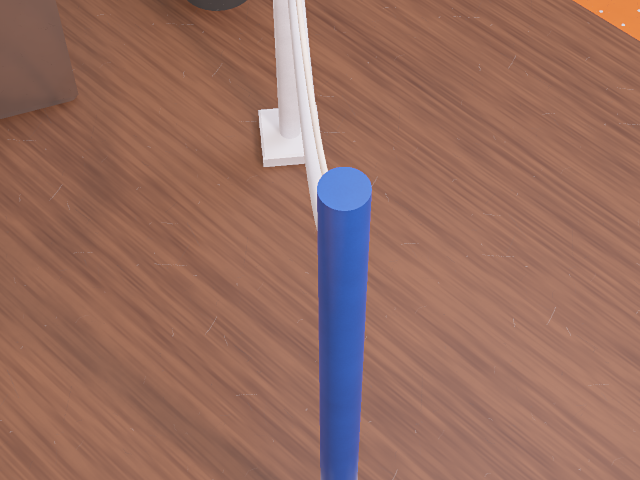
**From the camera's point of view, which is nearer: the spot at pixel (283, 61) or the spot at pixel (595, 25)?
(A) the spot at pixel (595, 25)
(B) the spot at pixel (283, 61)**
B

**Report the depth value at the spot at pixel (338, 382).
(A) 1069 millimetres
(B) 676 millimetres**
B

**How far does the camera sit from the spot at pixel (126, 287)?
(A) 2704 millimetres
(B) 1039 millimetres
(C) 1676 millimetres**
B

**Between the spot at pixel (126, 287) and the spot at pixel (76, 243), what's the distance?
(A) 210 millimetres
(B) 379 millimetres
(C) 117 millimetres
(D) 65 millimetres**
D

**How far off is the spot at pixel (287, 36) from whoever took this picture?
(A) 999 millimetres
(B) 526 millimetres**
A

**Along the viewing direction, how far away is the spot at pixel (76, 243)?
(A) 672 millimetres
(B) 424 millimetres
(C) 1064 millimetres**
C

**Depth reading at the spot at pixel (291, 102)?
(A) 1067 millimetres
(B) 614 millimetres**
A

